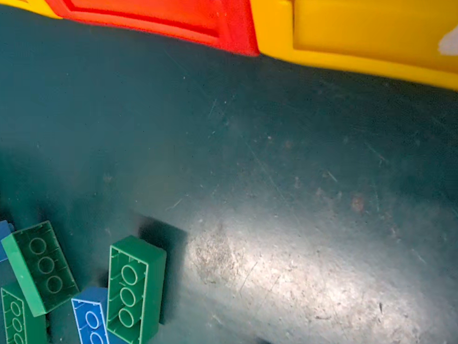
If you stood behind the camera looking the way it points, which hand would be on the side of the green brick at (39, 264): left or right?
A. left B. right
A
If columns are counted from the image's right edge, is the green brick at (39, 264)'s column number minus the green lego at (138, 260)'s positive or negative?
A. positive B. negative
A
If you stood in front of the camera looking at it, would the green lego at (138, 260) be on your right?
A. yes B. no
A
